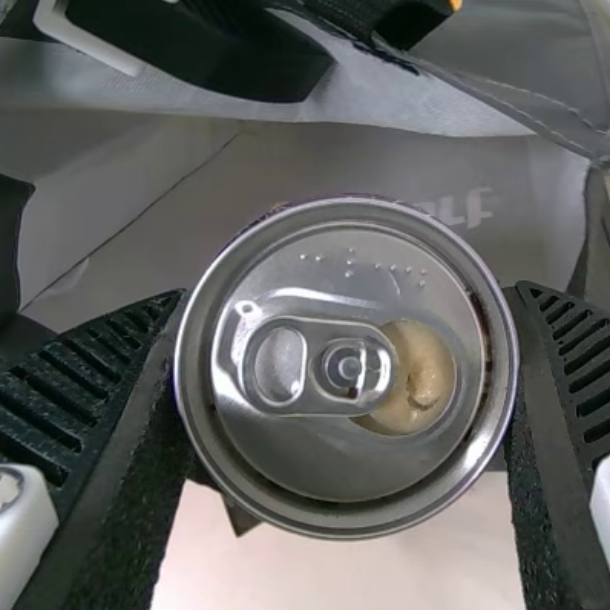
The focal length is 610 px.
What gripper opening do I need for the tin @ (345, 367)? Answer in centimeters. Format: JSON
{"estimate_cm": 5.5}

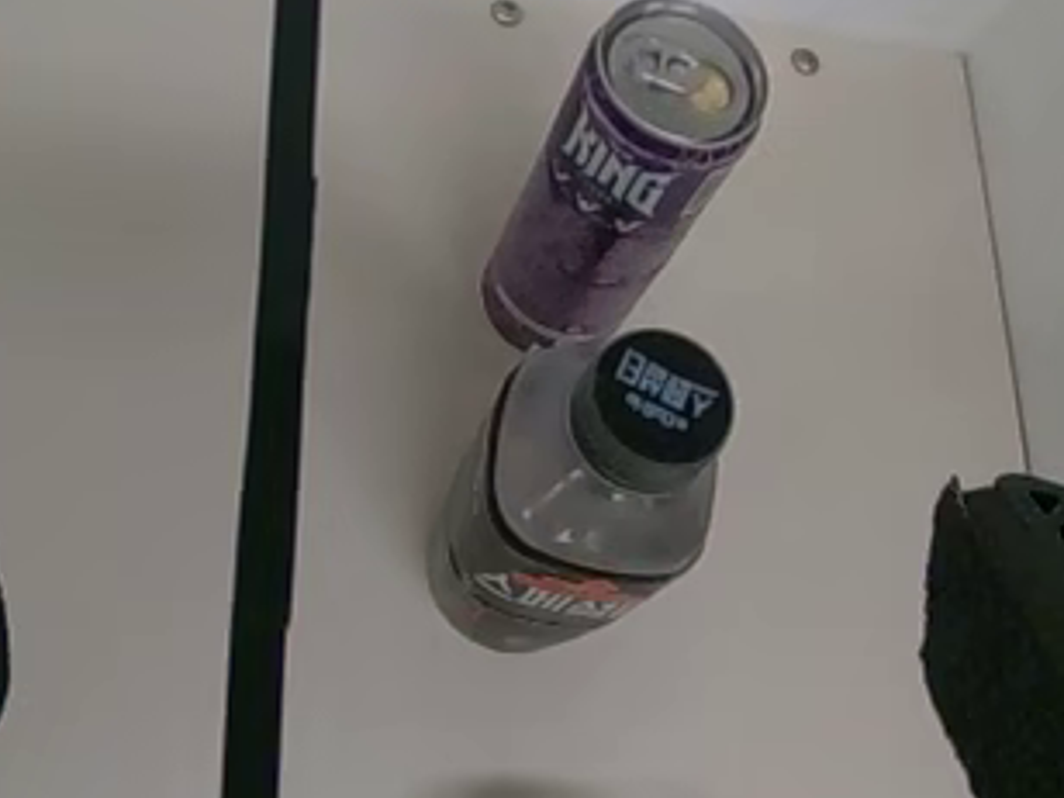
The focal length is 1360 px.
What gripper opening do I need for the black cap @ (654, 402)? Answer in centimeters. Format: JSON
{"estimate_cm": 4.1}

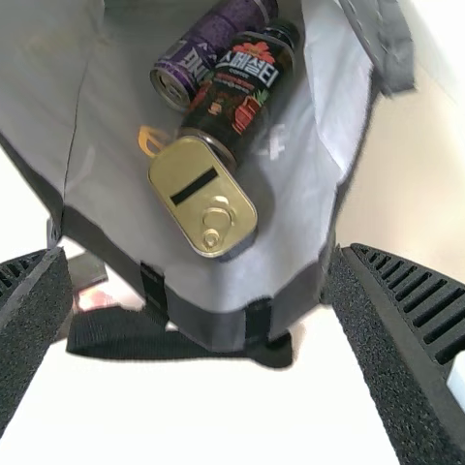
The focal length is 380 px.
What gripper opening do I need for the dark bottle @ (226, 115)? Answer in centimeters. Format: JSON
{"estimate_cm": 6.1}

